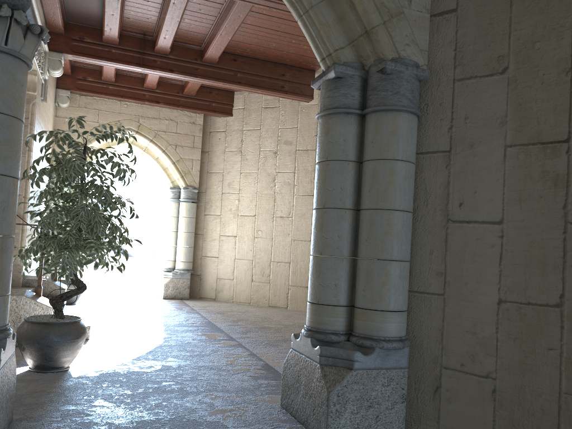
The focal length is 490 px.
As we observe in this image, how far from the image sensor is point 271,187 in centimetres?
753

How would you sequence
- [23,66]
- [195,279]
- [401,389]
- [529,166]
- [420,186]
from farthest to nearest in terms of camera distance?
[195,279], [420,186], [401,389], [529,166], [23,66]

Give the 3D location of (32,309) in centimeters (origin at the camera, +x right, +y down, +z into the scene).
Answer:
(-191, 54, 373)

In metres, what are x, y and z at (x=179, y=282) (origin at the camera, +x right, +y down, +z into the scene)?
(-1.66, 0.69, 7.66)

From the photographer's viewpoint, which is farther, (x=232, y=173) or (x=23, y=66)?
(x=232, y=173)

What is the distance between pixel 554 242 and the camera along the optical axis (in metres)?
2.03

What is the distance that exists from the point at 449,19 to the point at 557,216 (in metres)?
1.08

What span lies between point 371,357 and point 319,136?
3.59ft

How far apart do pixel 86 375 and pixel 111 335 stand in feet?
4.48

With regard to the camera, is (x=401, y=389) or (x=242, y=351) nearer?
(x=401, y=389)

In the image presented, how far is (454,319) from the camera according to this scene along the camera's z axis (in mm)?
2280

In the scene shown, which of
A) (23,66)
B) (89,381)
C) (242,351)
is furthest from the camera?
(242,351)

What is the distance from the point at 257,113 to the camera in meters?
7.70

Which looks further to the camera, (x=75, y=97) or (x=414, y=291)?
(x=75, y=97)

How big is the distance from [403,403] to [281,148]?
18.6ft

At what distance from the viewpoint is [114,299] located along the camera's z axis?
719 cm

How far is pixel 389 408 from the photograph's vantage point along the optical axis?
2259 mm

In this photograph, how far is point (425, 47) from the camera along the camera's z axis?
7.79ft

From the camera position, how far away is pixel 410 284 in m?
2.43

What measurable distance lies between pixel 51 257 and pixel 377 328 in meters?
2.11

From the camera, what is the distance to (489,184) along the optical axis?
2.22 meters

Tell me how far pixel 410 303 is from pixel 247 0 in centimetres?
306

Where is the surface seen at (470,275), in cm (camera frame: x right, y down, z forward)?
(84, 17, 224)
